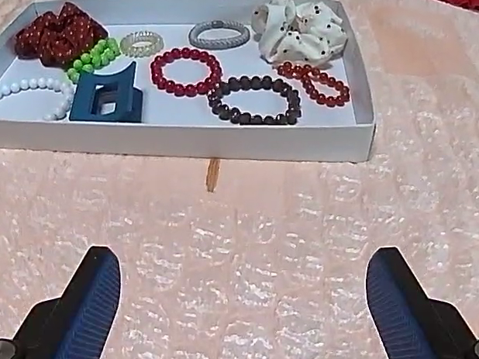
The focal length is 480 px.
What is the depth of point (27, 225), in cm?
28.8
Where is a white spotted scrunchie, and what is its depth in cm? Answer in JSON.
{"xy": [301, 31], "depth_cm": 43.7}
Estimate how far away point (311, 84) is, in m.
0.393
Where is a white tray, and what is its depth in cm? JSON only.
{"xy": [154, 139], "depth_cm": 33.5}
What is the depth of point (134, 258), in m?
0.270
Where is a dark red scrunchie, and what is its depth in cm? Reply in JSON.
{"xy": [61, 36], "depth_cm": 42.9}
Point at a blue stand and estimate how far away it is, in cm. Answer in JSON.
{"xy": [108, 101], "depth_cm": 36.8}
